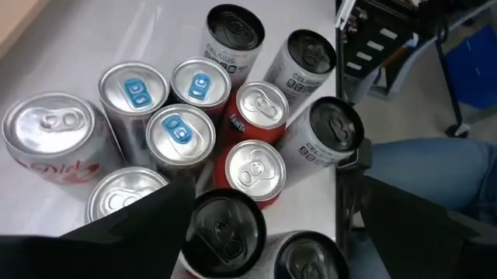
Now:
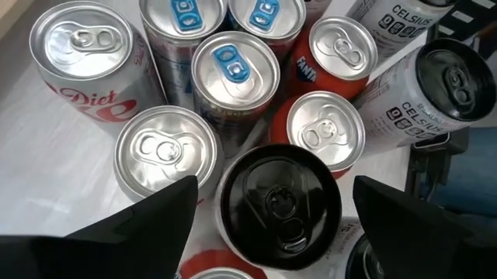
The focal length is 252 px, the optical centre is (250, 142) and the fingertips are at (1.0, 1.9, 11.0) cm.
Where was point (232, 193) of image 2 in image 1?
[188, 229]
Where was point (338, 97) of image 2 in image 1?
[263, 143]
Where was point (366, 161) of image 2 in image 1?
[299, 185]
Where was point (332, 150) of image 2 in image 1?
[263, 184]
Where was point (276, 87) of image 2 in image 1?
[214, 143]
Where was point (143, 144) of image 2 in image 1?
[111, 201]
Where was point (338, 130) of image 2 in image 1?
[265, 168]
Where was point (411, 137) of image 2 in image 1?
[319, 166]
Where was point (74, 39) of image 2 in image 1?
[42, 122]
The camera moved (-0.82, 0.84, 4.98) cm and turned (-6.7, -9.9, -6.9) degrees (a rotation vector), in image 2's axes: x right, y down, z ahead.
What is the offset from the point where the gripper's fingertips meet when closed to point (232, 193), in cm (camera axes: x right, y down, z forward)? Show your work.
In image 1: (188, 229)
Lens distortion: small
Without the rotation = (188, 229) rotated by (6.7, 9.9, 6.9) degrees = (226, 190)
Parallax in x = 226 - 232 = -6 px, too small to triangulate
Depth by eye ≈ 11.1 cm
Right of the camera = (x - centre x) * depth / focal length = (232 - 250) * 11.1 / 252 = -0.8 cm
Down from the camera = (y - centre y) * depth / focal length = (193 - 142) * 11.1 / 252 = 2.2 cm
From the fingertips = (right, down, depth) - fingertips = (-0.8, 2.2, 11.1) - (1.0, 1.9, 11.0) = (-1.8, 0.3, 0.1) cm
Between the fingers? yes
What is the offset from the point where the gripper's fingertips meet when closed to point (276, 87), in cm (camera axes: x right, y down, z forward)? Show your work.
In image 1: (214, 143)
Lens distortion: small
Without the rotation = (214, 143) rotated by (6.7, 9.9, 6.9) degrees = (260, 112)
Parallax in y = 112 - 87 = 25 px
Pixels from centre = 112 - 142 = -30 px
Depth = (focal length * move down - pixels from centre * move ahead) / parallax = (252 * 0.84 - (-30) * 4.98) / 25 = (211.68 - (-149.4)) / 25 = 361.08 / 25 = 14.4 cm
Right of the camera = (x - centre x) * depth / focal length = (276 - 250) * 14.4 / 252 = 1.5 cm
Down from the camera = (y - centre y) * depth / focal length = (87 - 142) * 14.4 / 252 = -3.1 cm
From the fingertips = (right, down, depth) - fingertips = (1.5, -3.1, 14.4) - (1.0, 1.9, 11.0) = (0.5, -5.0, 3.4) cm
Between the fingers? no
